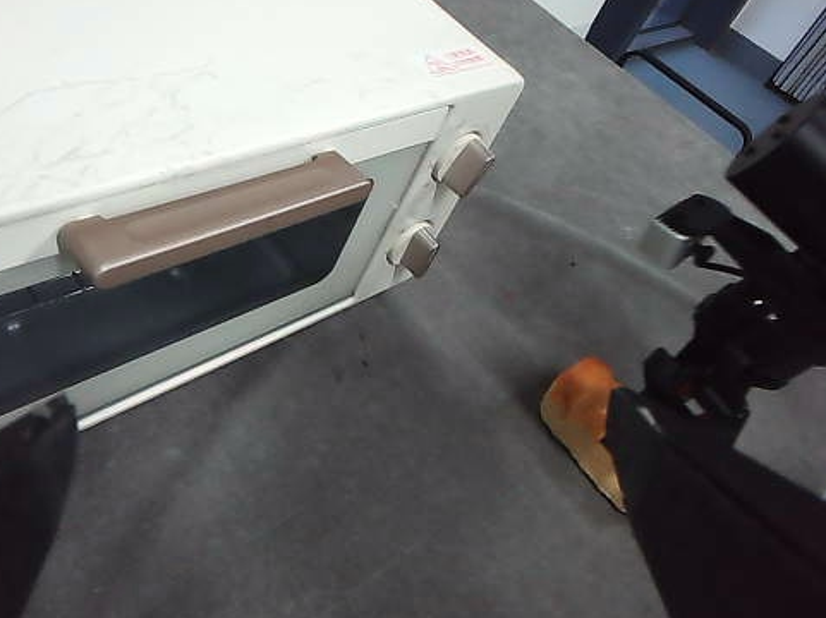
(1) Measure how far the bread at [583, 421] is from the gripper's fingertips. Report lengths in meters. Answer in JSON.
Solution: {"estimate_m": 0.433}
